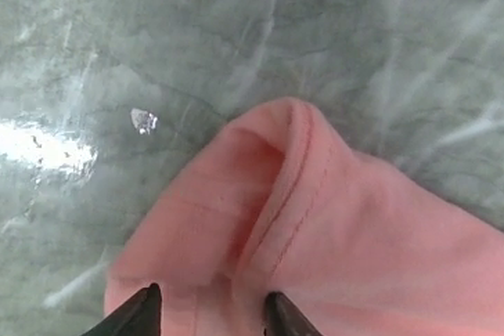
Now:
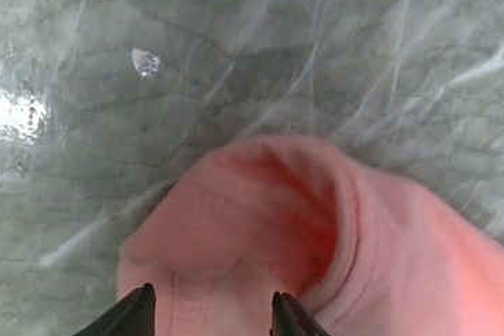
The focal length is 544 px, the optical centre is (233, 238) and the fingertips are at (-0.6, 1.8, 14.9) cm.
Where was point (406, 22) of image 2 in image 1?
[391, 86]
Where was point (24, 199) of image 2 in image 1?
[31, 243]
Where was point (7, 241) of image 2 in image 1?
[15, 280]
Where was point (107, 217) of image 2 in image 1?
[107, 262]
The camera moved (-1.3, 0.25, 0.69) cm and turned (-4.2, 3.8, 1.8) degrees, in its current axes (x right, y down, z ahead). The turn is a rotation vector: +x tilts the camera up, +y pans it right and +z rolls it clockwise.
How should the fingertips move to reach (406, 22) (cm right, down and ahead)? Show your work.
Same point in image 1: (391, 86)
Lens distortion: small
Corrected for the turn = (391, 86) rotated by (4.2, -3.8, -1.8) degrees = (350, 41)
Disparity in x = 350 − 406 = -56 px
Pixels from centre = 350 − 233 = 117 px
Depth = (focal length × move right − pixels from centre × move ahead) ÷ disparity = (544 × (-1.3) − 117 × 0.69) ÷ (-56) = (-707.2 − 80.73) ÷ (-56) = -787.93 ÷ (-56) = 14.1 cm
Right of the camera = (x − centre x) × depth ÷ focal length = (406 − 233) × 14.1 ÷ 544 = 4.5 cm
Down from the camera = (y − centre y) × depth ÷ focal length = (22 − 238) × 14.1 ÷ 544 = -5.6 cm
From the fingertips = (right, down, depth) − fingertips = (4.5, -5.6, 14.1) − (-0.6, 1.8, 14.9) = (5.1, -7.4, -0.8) cm
Is that point where the fingertips would close? no
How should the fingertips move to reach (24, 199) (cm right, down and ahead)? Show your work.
Same point in image 1: (31, 243)
Lens distortion: small
Corrected for the turn = (31, 243) rotated by (4.2, -3.8, -1.8) degrees = (-12, 210)
Disparity in x = -12 − 24 = -36 px
Pixels from centre = -12 − 233 = -245 px
Depth = (focal length × move right − pixels from centre × move ahead) ÷ disparity = (544 × (-1.3) − (-245) × 0.69) ÷ (-36) = (-707.2 − (-169.05)) ÷ (-36) = -538.15 ÷ (-36) = 14.9 cm
Right of the camera = (x − centre x) × depth ÷ focal length = (24 − 233) × 14.9 ÷ 544 = -5.7 cm
Down from the camera = (y − centre y) × depth ÷ focal length = (199 − 238) × 14.9 ÷ 544 = -1.1 cm
From the fingertips = (right, down, depth) − fingertips = (-5.7, -1.1, 14.9) − (-0.6, 1.8, 14.9) = (-5.1, -2.9, 0.0) cm
Is that point where the fingertips would close? no
